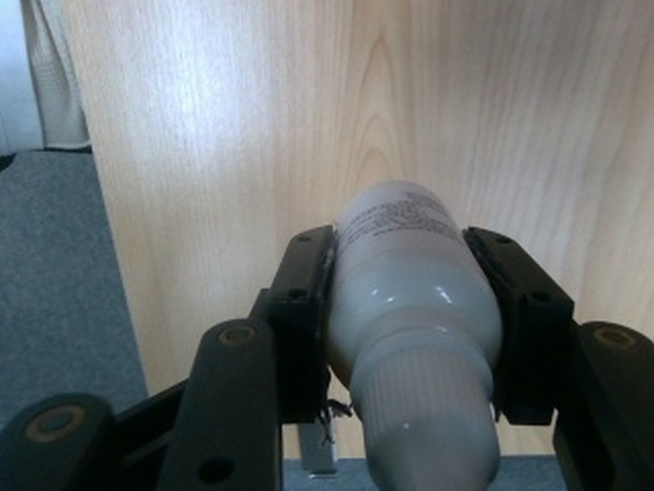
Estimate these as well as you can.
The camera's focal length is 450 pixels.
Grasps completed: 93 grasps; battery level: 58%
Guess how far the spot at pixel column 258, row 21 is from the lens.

17.9 cm.

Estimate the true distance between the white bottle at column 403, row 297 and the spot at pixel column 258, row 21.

14.9 cm.

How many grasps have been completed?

93 grasps

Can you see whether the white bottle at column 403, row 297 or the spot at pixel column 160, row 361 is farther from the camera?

The spot at pixel column 160, row 361.

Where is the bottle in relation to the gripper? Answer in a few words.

Between its two black fingers.

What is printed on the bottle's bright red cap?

The cap is whitish, not red, with no print visible.

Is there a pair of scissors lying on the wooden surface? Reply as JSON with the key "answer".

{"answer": "no"}

